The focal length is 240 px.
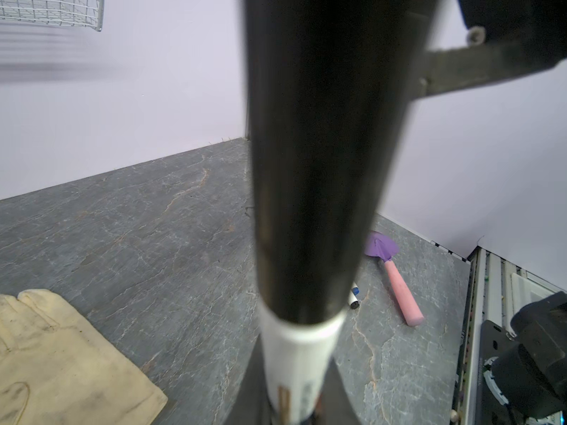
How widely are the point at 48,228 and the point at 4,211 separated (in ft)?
0.277

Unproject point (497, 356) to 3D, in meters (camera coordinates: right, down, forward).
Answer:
(0.297, 0.187, 0.330)

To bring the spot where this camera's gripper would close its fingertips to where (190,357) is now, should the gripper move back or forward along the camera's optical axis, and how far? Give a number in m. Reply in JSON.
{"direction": "forward", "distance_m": 0.189}

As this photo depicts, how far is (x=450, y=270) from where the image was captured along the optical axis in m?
0.473

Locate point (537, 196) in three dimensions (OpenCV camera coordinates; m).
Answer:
(0.497, -0.030, 0.460)

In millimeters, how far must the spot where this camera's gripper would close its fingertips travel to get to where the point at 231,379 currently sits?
228

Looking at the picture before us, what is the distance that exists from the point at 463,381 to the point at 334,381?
36.5 centimetres

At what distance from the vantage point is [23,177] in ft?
1.432

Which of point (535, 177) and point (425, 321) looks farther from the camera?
point (535, 177)

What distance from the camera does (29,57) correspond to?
1.276ft

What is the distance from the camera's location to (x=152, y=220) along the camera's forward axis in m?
0.440

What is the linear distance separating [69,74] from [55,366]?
446 mm

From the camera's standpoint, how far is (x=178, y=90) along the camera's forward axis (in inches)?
23.24

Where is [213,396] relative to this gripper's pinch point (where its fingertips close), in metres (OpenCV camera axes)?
(-0.075, 0.134, 0.165)

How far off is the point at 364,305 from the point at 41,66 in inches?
25.45

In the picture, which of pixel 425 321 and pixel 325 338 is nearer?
pixel 325 338

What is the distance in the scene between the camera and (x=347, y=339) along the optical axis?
0.331 metres

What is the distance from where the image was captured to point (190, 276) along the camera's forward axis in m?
0.366

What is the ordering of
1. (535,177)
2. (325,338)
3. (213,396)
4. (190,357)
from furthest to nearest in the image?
(535,177), (190,357), (213,396), (325,338)

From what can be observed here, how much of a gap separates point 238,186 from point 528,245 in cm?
63.9

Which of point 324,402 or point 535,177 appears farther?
point 535,177

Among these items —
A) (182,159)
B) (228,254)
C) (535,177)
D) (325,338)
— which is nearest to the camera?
(325,338)

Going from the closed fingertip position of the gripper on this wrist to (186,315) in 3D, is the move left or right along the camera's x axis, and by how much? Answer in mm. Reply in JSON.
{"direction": "left", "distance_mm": 129}

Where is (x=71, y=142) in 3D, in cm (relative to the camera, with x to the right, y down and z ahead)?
(-41.3, -12.9, 46.9)

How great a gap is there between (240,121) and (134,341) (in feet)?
2.154

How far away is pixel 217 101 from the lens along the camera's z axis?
69.0cm

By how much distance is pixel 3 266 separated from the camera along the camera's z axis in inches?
12.96
